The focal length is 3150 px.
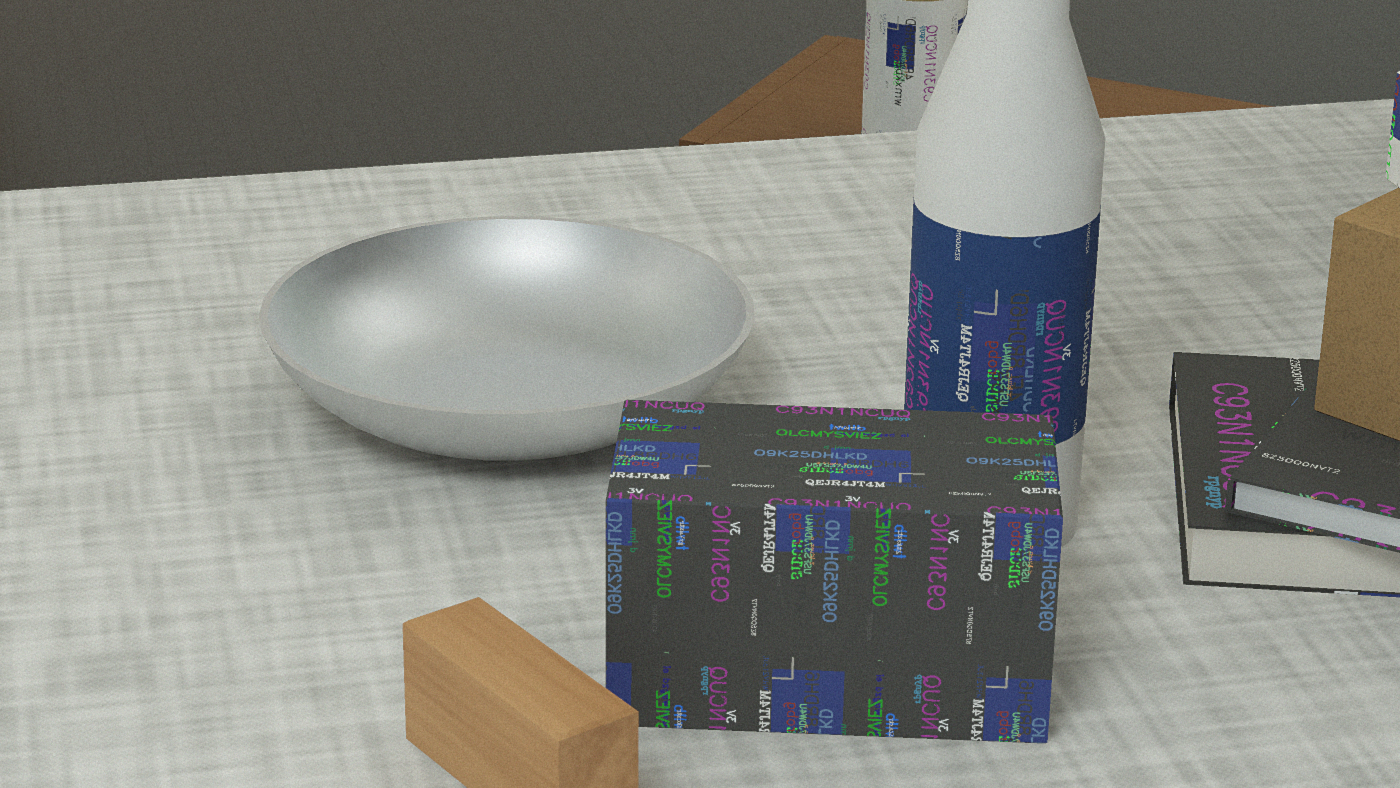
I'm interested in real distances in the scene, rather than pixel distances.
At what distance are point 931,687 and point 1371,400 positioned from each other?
0.698 feet

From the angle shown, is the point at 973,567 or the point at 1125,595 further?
the point at 1125,595

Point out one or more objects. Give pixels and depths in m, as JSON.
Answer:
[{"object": "bowl", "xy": [504, 332], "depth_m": 1.180}, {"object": "box", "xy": [833, 570], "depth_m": 0.910}]

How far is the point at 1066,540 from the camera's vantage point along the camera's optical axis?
1.046m

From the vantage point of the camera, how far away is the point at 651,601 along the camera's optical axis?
3.012 feet

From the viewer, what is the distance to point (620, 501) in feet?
2.969

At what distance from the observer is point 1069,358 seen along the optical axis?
1.013 meters

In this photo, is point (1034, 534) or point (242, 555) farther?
point (242, 555)

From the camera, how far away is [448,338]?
117.5cm

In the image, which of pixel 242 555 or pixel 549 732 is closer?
pixel 549 732

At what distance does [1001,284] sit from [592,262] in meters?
0.239

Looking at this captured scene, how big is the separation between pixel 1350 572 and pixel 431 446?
0.307 m

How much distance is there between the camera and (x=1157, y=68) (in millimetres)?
3767

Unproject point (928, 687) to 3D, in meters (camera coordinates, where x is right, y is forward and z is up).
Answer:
(0.067, 0.925, -0.086)

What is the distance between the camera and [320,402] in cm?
107.8

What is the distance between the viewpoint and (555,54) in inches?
149.00

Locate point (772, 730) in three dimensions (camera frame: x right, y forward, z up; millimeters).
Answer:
(22, 934, -100)

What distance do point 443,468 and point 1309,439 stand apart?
29.5 cm
